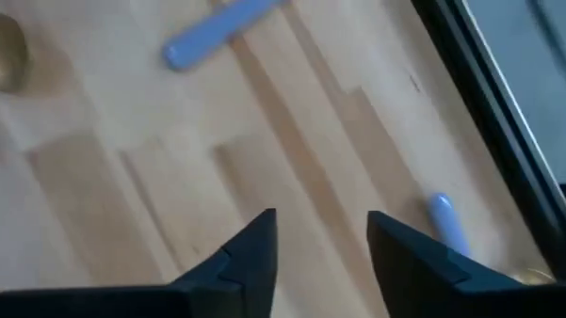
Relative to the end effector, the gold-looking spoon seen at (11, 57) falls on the left.
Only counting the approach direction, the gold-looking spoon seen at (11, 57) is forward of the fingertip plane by 79 mm.
